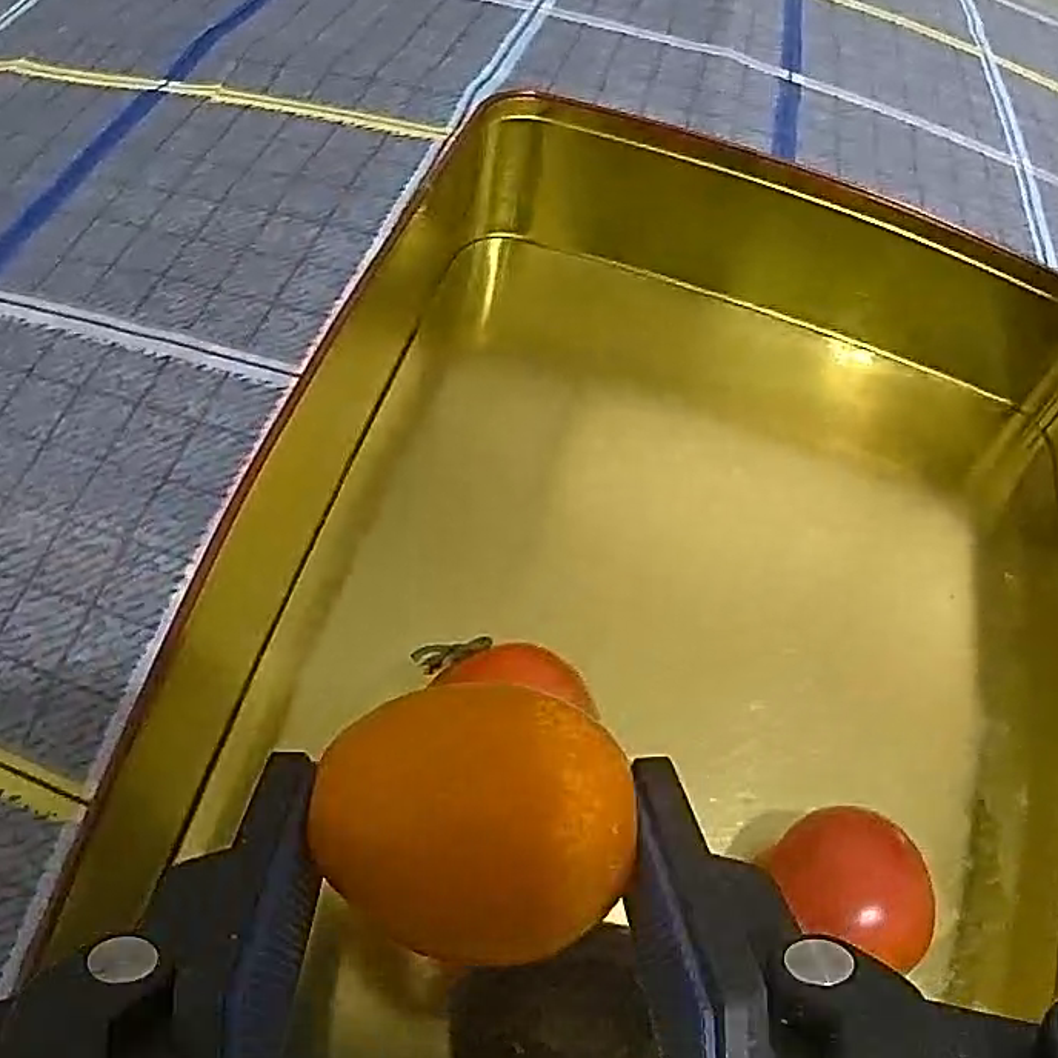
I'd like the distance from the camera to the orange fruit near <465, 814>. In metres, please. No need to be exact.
0.10 meters.
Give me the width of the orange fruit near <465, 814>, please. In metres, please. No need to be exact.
0.04 meters.
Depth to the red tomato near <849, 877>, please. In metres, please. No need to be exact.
0.13 meters.
